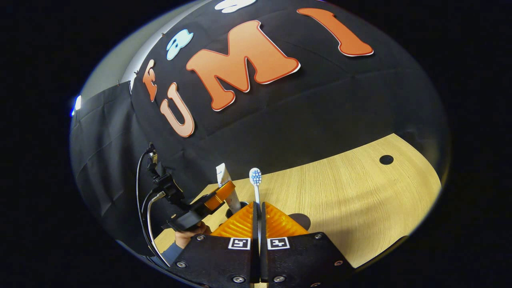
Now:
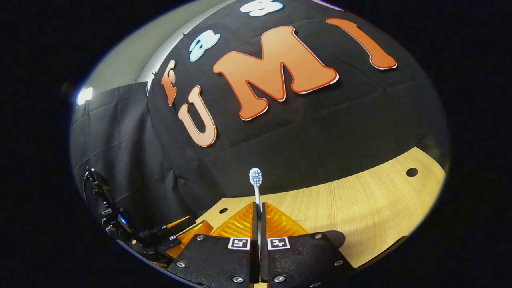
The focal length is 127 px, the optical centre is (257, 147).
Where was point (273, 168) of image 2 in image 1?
[246, 153]
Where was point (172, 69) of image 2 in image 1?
[151, 68]
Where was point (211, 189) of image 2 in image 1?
[196, 176]
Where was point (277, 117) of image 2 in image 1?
[244, 106]
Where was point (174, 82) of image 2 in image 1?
[154, 80]
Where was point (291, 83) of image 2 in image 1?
[254, 74]
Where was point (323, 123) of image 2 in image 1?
[287, 110]
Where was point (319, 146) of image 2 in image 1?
[285, 132]
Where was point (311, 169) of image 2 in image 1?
[280, 153]
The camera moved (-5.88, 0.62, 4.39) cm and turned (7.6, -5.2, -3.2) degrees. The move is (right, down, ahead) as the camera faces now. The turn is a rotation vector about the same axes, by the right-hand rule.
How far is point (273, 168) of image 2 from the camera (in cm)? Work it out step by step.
Match in image 1: (246, 153)
Lens distortion: small
Without the rotation = (246, 153) rotated by (-7.6, 5.2, 3.2) degrees = (257, 170)
Disparity in x = 257 - 273 = -16 px
Pixels from centre = 257 - 257 = 0 px
Depth = (focal length * move right - pixels from centre * move ahead) / disparity = (127 * (-5.88) - 0 * 4.39) / (-16) = (-746.76 - 0) / (-16) = -746.76 / (-16) = 46.7 cm
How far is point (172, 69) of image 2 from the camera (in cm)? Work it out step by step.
Match in image 1: (151, 68)
Lens distortion: too large to triangulate
Depth: about 47.7 cm
